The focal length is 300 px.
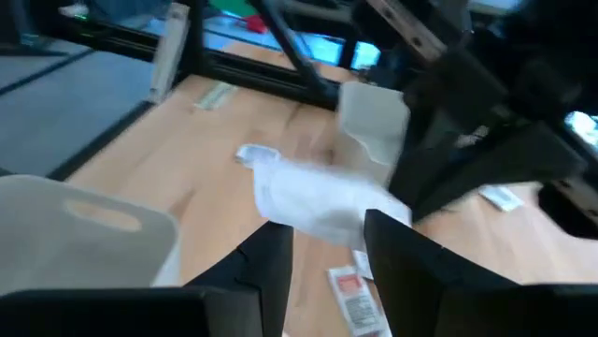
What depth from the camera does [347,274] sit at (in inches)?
11.38

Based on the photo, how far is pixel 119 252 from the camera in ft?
0.822

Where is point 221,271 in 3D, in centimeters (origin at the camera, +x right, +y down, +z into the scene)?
(-1.7, 2.2, 6.3)

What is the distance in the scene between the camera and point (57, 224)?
236mm

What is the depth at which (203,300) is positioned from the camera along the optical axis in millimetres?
35

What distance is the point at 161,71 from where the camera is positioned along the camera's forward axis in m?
0.442

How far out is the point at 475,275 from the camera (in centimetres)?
6.0

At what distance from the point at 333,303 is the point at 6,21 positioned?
8.952 ft

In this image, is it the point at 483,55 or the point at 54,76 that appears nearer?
the point at 483,55

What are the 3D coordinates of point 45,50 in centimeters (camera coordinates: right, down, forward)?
(-174.8, -79.5, 201.7)

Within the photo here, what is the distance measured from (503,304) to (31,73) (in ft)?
8.029

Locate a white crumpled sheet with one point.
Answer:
(318, 206)

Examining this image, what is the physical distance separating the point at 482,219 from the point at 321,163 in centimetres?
21.7

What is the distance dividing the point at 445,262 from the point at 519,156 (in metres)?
0.093

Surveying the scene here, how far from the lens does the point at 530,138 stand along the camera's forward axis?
4.97 inches

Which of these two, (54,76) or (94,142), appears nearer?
(94,142)

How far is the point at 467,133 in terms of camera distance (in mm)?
137

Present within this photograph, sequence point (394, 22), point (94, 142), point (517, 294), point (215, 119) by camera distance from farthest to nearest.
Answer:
point (215, 119) → point (94, 142) → point (394, 22) → point (517, 294)
